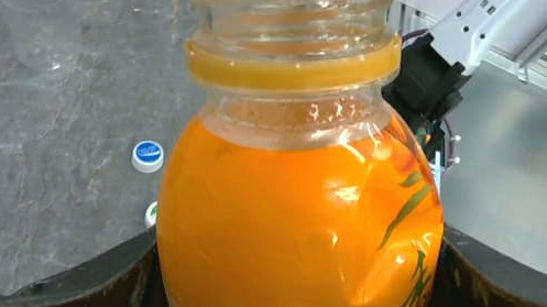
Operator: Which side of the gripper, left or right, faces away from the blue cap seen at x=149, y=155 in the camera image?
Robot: right
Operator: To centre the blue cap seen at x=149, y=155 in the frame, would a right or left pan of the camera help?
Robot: left
